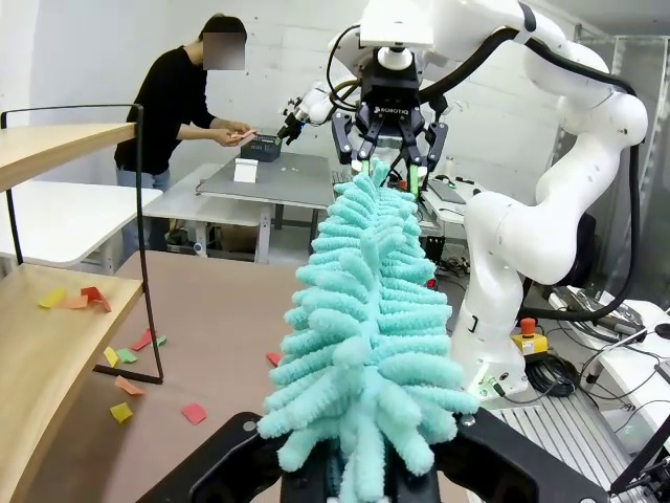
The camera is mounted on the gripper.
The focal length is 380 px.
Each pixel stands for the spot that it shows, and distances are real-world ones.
point column 585, row 18 to point column 514, row 481 dist ... 13.9 ft.
distant one of point column 514, row 481, point column 452, row 181 ... Point column 452, row 181.
camera-to-point column 27, row 112 distance ... 3.9 ft.
more distant: point column 585, row 18 or point column 604, row 110 ... Point column 585, row 18.
distance camera to point column 231, row 200 ... 6.5 ft.
point column 452, row 181 to point column 231, row 200 straight line ... 4.6 ft.
